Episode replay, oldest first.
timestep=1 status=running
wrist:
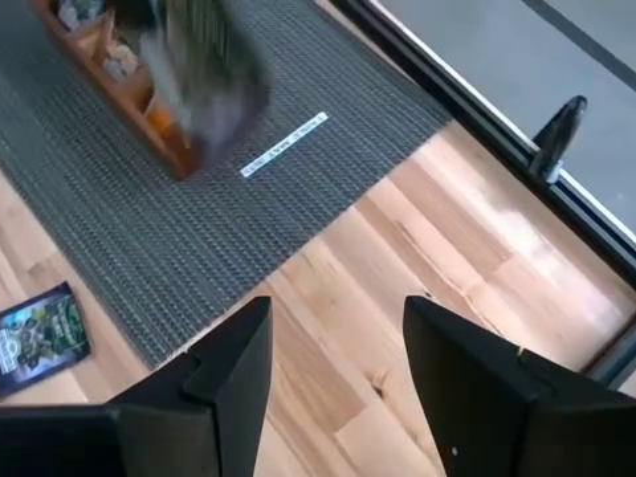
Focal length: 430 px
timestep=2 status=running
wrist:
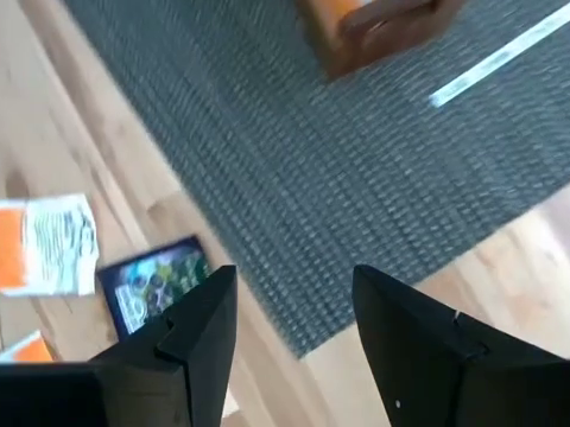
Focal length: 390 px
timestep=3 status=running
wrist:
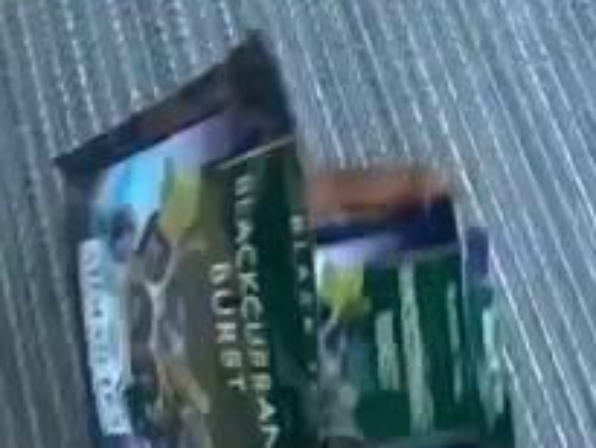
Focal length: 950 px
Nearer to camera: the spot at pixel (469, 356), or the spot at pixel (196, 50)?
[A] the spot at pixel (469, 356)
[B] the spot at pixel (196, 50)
A

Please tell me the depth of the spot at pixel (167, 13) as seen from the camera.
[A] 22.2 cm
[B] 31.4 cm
B

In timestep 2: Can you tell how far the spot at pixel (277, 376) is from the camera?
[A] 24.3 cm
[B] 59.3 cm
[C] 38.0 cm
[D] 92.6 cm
A

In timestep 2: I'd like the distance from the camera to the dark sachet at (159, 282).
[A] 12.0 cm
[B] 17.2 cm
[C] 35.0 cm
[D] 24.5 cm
D

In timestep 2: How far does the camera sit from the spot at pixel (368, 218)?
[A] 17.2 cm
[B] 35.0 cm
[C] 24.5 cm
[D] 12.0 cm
C

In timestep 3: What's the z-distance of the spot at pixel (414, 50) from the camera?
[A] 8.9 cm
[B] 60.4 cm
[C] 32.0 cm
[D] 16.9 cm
C

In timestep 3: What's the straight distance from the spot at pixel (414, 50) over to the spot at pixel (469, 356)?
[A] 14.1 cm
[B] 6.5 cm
A

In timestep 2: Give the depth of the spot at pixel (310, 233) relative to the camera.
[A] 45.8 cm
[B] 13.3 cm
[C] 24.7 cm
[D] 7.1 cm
C

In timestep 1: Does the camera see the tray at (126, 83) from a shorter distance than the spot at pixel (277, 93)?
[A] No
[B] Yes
B

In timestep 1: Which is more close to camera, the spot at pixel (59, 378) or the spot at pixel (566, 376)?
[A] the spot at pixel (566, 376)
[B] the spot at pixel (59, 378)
A

